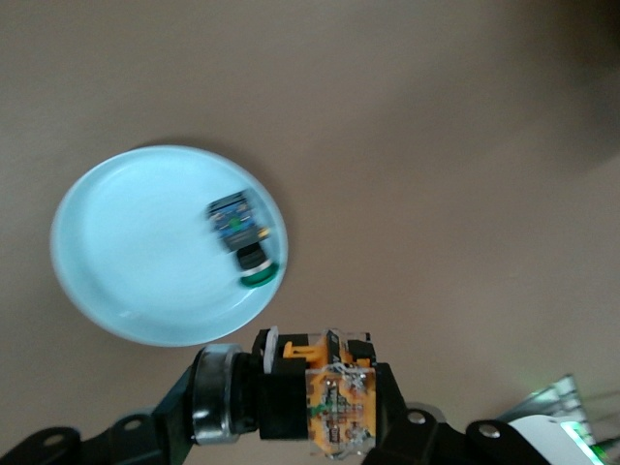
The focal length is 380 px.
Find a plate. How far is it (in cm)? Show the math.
Position in the image: (117, 252)
Endpoints: (50, 246), (287, 246)
Apparent size = 287 − 50 = 237 px
True size ≈ 18.8 cm
Depth = focal length × true size ÷ apparent size = 380 × 18.8 ÷ 237 = 30.1 cm
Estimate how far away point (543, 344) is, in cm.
47.0
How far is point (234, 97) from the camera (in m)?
0.29
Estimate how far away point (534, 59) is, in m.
0.33
